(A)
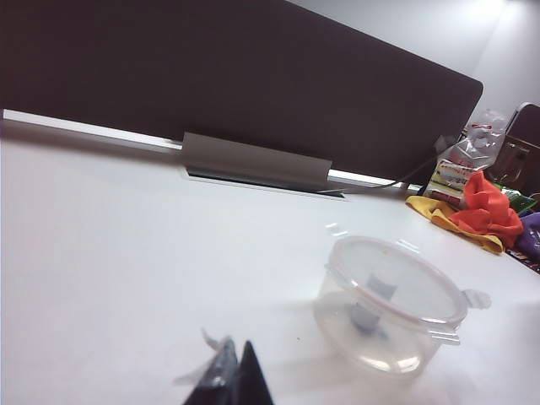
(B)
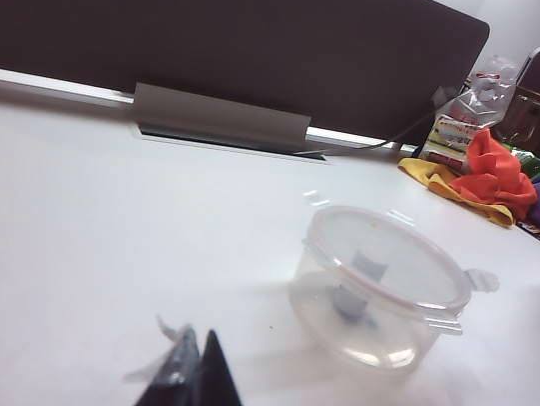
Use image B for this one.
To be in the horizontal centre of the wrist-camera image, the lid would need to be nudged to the left.
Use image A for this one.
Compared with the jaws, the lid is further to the right in the image.
